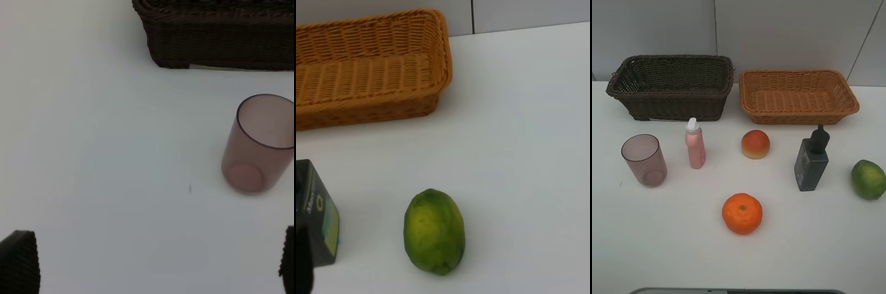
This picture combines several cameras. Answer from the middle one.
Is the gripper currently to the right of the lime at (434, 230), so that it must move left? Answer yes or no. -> yes
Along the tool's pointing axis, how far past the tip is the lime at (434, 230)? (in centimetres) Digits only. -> 19.9
